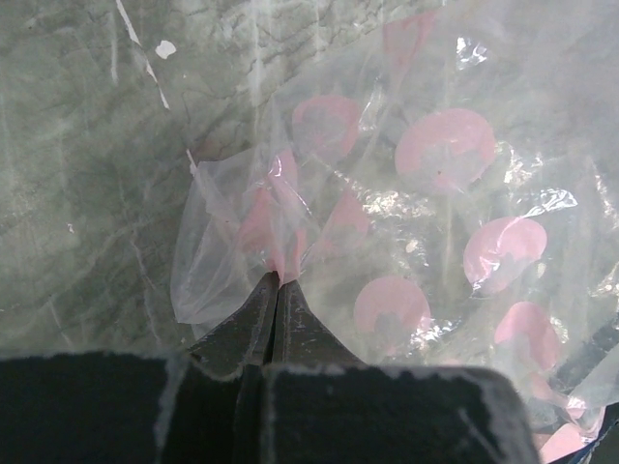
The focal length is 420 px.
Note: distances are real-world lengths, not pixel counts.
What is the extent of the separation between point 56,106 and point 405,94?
0.503ft

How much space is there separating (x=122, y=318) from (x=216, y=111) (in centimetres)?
8.7

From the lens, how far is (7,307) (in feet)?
0.444

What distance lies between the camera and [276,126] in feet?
0.579

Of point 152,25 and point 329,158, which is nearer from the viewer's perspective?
point 152,25

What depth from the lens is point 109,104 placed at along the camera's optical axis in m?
0.146

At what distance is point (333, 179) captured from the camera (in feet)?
0.639

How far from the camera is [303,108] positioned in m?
0.183

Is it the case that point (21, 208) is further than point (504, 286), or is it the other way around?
point (504, 286)

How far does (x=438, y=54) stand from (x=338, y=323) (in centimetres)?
14.6

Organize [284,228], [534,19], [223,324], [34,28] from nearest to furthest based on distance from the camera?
[223,324] → [34,28] → [284,228] → [534,19]

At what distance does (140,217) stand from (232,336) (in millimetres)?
84

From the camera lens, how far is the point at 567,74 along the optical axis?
0.251 meters

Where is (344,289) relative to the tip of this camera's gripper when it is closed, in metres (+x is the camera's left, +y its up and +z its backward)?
(-0.026, -0.009, -0.052)

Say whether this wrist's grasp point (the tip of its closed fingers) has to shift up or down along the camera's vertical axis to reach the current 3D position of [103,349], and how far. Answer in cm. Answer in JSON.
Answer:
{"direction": "down", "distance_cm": 2.5}

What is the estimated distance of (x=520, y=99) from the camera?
0.239 meters

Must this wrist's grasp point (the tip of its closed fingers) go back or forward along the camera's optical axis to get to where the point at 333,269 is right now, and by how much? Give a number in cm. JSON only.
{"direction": "forward", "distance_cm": 4.9}

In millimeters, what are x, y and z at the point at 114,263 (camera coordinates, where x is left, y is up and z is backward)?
(71, -11, -150)

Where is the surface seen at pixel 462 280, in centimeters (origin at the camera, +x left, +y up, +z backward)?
(-8.4, -2.7, -22.9)

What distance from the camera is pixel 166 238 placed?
158 millimetres

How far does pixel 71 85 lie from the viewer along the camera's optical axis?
0.140 m

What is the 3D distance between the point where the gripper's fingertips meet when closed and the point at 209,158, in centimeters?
5.8

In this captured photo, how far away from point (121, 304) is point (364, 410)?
0.142 meters

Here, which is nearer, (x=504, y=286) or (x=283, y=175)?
(x=283, y=175)

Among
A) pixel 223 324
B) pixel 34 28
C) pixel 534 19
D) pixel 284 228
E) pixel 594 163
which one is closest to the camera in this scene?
pixel 223 324

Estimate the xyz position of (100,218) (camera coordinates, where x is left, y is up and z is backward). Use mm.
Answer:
(75, 5, -147)
